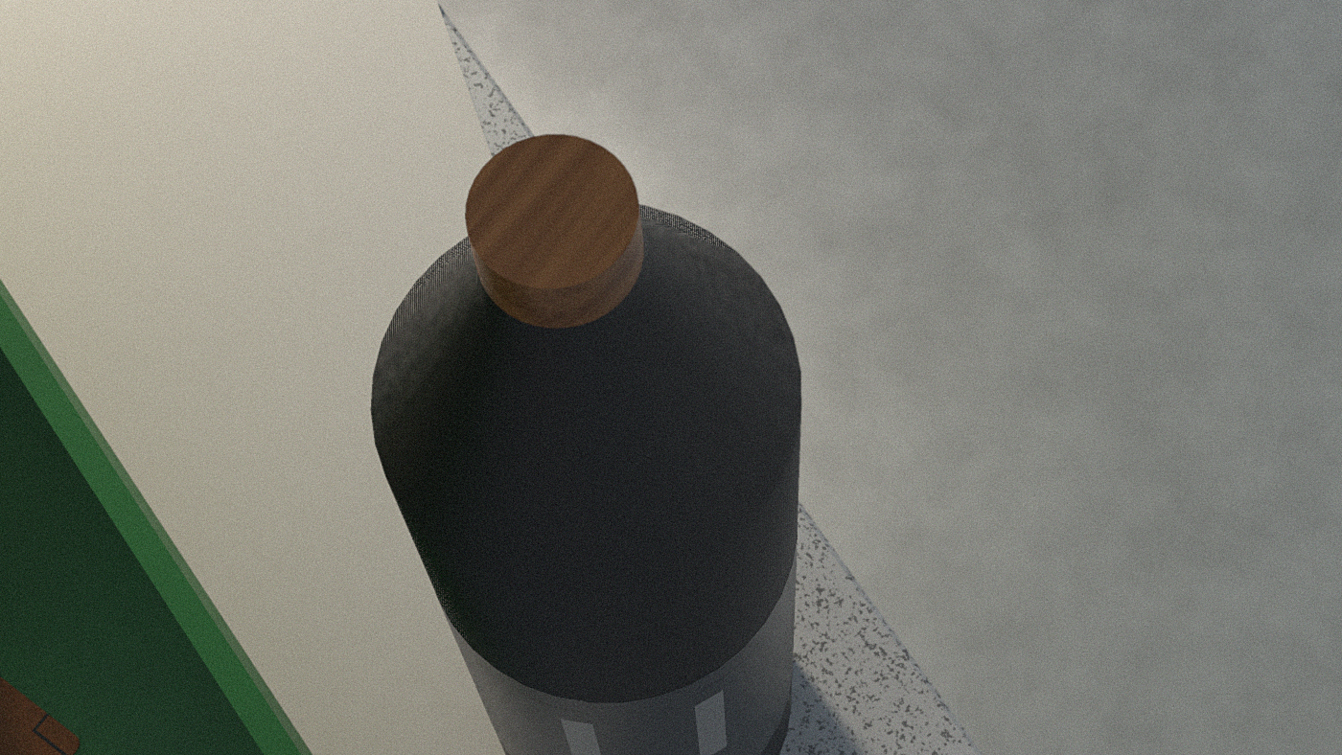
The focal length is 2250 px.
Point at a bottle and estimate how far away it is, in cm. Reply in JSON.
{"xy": [600, 464], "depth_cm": 42.0}
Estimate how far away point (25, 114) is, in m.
0.761
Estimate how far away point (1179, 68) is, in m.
1.738
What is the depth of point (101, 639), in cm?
68.2
